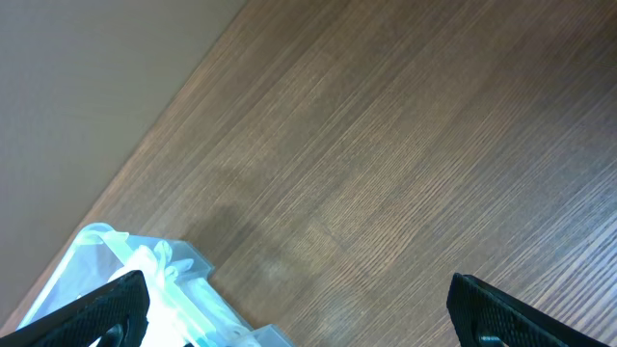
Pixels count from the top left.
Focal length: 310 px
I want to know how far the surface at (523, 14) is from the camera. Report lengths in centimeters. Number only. 34.4
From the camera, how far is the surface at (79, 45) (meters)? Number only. 0.335
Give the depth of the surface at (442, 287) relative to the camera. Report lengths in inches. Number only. 12.8
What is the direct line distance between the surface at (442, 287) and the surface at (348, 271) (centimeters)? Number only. 9.9
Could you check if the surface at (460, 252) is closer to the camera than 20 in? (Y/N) Y
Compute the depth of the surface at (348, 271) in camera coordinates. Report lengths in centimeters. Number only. 35.7
